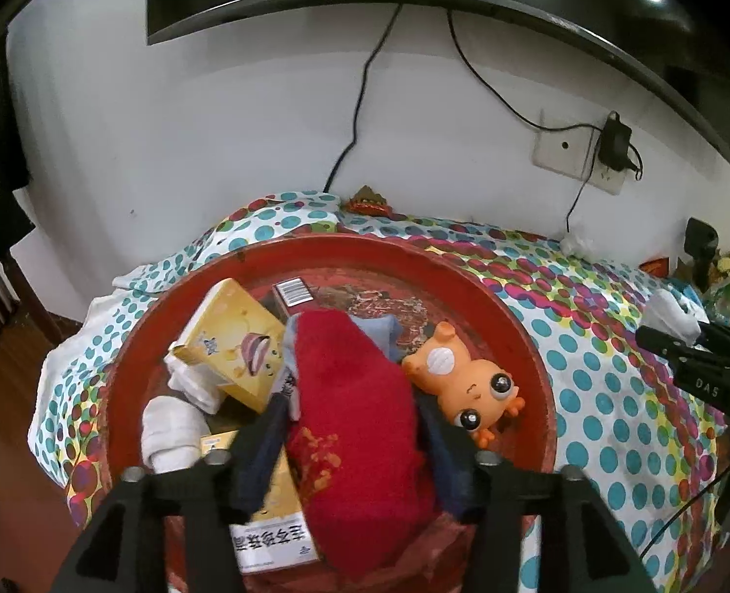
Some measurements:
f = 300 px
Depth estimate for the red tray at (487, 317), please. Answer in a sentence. I'd estimate 9.6 inches.
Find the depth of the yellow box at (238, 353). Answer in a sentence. It's 6.1 inches away.
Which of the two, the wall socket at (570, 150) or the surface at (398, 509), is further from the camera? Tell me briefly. Farther: the wall socket at (570, 150)
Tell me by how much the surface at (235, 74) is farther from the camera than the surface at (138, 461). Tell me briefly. Around 6.9 inches, I think.
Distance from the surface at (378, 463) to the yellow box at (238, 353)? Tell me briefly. Estimated: 4.1 inches.
